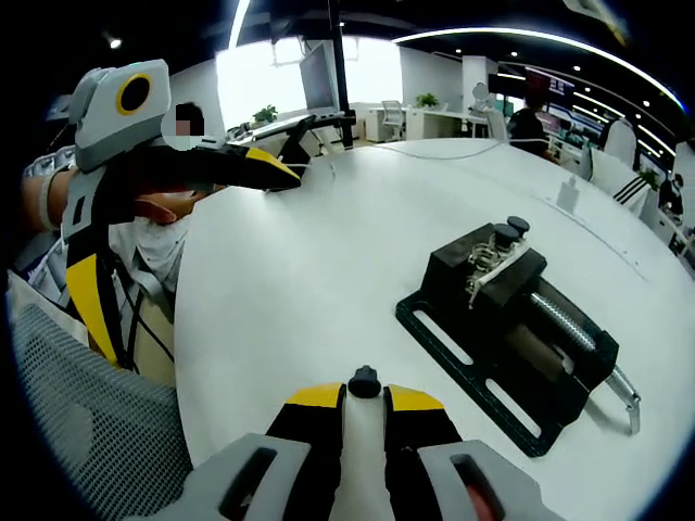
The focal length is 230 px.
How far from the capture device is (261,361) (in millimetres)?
142

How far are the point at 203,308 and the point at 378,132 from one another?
14.998 feet

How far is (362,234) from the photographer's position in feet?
0.808

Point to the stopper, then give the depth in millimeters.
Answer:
(365, 381), 116 millimeters

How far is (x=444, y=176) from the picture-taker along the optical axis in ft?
1.253

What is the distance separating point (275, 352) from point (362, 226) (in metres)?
0.168

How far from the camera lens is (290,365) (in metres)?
0.140

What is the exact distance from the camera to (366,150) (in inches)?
22.02

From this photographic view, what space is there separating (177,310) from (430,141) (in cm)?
80.7

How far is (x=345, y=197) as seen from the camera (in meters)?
0.326

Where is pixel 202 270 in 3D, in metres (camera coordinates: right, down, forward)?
(-0.183, -0.004, 0.224)

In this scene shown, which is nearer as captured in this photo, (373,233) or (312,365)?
(312,365)

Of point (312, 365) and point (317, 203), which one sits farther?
point (317, 203)

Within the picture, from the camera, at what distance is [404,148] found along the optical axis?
56.7 cm

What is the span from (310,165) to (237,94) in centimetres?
397.0

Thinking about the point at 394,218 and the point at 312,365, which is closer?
the point at 312,365

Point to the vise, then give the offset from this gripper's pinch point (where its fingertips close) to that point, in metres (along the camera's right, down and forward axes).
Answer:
[512, 321], offset (0.092, -0.032, -0.006)

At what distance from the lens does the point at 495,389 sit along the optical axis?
0.113 meters

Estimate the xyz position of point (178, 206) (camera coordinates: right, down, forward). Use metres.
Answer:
(-0.668, -0.251, 0.631)
